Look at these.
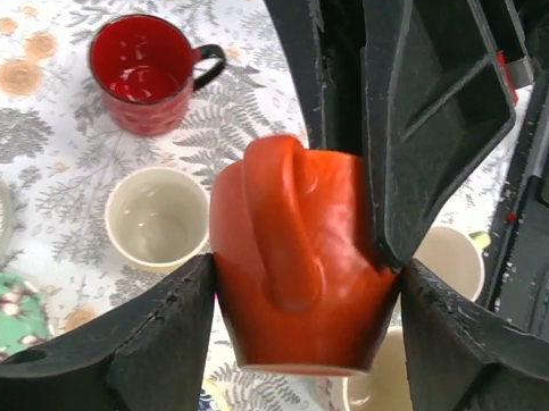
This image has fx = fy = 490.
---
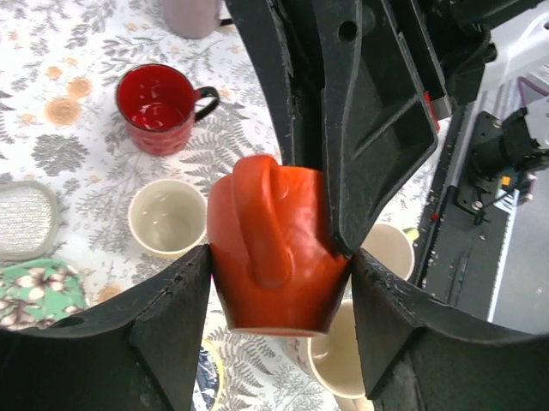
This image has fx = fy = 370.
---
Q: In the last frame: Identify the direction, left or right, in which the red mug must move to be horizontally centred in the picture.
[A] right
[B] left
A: A
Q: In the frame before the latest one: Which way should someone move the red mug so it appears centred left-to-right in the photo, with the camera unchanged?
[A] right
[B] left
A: A
